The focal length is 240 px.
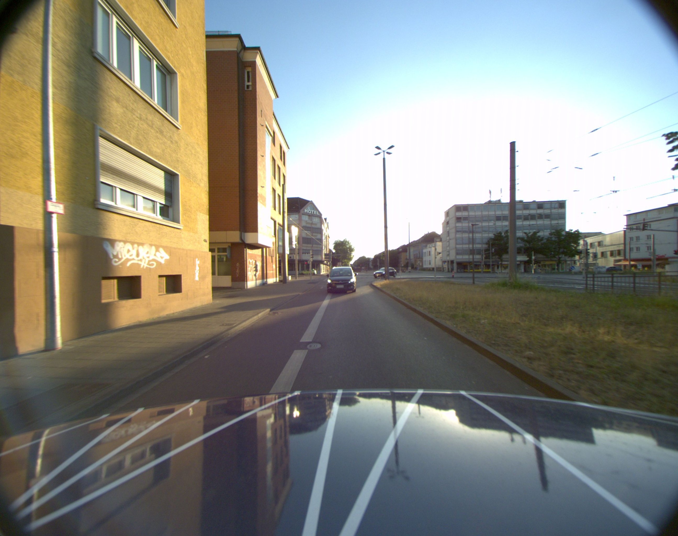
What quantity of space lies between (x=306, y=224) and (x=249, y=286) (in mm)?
46520

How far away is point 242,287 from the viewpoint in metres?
17.0

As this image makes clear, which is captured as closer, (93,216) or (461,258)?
(93,216)

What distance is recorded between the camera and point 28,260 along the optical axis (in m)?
4.15

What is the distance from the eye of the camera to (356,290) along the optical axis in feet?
53.5

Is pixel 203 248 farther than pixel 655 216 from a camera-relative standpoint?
No

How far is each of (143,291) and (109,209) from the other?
2.21 m

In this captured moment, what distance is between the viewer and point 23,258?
4.09m

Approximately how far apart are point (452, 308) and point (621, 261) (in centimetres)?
9277

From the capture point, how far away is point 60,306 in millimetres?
4599

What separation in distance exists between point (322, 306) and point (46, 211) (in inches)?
318

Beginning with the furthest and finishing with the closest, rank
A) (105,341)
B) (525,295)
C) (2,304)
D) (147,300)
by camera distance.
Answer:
(525,295)
(147,300)
(105,341)
(2,304)

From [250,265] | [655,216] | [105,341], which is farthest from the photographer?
[655,216]

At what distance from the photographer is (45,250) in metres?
4.14

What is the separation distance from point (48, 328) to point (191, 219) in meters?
5.40

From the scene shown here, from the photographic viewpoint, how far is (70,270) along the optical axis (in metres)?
4.77

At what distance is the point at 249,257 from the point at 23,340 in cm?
1401

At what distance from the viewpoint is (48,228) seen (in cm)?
420

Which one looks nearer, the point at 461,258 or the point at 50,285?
the point at 50,285

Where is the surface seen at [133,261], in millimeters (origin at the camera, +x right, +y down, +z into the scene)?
(-5366, -242, 6178)

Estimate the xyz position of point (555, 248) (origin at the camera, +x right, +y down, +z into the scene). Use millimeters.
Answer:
(55925, -5844, 61880)

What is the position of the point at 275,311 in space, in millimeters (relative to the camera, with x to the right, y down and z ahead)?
(-2601, 1613, 9504)

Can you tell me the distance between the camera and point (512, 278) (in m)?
13.4
